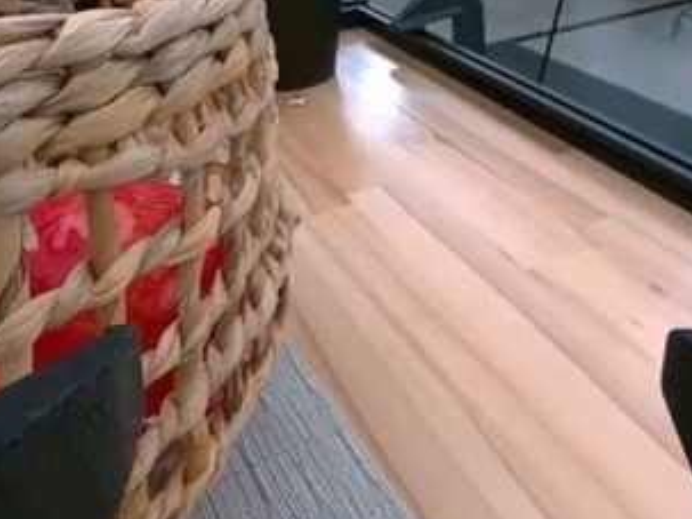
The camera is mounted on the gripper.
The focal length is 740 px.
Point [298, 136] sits 545 millimeters from the camera.
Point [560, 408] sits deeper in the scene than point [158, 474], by 118 millimeters.
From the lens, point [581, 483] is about 262 millimeters away.
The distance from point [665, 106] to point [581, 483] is 2794 millimeters.
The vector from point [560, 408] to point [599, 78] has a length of 2988 millimeters.
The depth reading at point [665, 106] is 2741 millimeters.
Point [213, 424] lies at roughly 195 millimeters from the camera.
